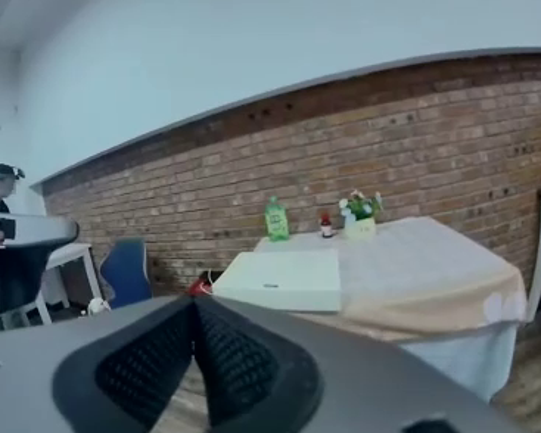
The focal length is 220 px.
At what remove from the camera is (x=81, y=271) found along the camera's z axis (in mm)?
1535

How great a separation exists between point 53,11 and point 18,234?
9.026 feet

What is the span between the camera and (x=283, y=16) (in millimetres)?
802

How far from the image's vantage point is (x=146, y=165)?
1215 millimetres

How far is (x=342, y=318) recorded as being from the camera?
0.54m

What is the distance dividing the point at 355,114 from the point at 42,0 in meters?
2.79

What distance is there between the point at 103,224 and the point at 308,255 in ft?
4.95

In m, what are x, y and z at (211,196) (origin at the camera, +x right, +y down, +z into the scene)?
(-0.316, -0.105, 1.182)

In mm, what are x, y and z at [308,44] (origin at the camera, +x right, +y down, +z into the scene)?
(211, -717, 822)

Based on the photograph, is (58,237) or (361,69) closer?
(58,237)

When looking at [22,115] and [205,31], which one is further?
[22,115]

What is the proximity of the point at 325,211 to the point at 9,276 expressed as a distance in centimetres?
110.5

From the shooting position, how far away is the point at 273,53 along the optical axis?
33.45 inches

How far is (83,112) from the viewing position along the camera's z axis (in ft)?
3.49

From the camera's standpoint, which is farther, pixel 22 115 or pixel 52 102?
pixel 22 115

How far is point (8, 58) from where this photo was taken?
941 millimetres

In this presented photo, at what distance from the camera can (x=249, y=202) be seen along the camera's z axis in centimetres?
115.4

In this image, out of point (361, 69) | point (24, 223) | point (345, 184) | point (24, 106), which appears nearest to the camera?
point (24, 223)

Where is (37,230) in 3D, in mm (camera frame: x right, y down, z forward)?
(-201, 21, 128)

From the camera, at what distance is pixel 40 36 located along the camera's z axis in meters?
0.97

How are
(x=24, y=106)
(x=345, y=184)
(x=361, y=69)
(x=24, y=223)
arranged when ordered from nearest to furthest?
1. (x=24, y=223)
2. (x=361, y=69)
3. (x=345, y=184)
4. (x=24, y=106)

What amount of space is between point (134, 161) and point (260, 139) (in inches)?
33.05

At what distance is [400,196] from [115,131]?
62.13 inches
